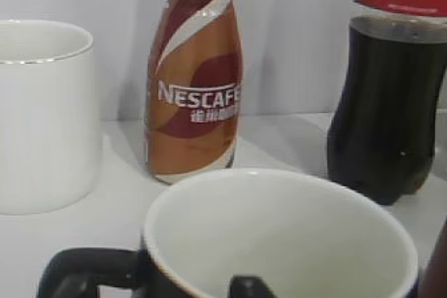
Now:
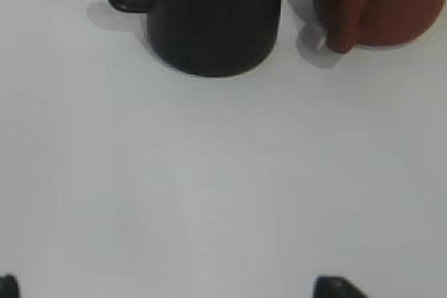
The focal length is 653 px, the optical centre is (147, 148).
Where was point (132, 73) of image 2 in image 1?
out of view
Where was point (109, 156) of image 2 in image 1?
out of view
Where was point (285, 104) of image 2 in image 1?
out of view
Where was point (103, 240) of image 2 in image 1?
out of view
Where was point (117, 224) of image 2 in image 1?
out of view
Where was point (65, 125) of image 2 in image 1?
out of view
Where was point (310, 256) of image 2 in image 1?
out of view
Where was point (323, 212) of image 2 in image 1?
out of view
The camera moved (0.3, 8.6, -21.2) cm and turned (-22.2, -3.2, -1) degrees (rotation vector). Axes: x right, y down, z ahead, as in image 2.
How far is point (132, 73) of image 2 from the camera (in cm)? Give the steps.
Same point in image 1: out of view, so can't triangulate
Estimated depth ≈ 43.1 cm
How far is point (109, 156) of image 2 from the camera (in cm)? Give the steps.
Same point in image 1: out of view, so can't triangulate
Estimated depth ≈ 38.2 cm
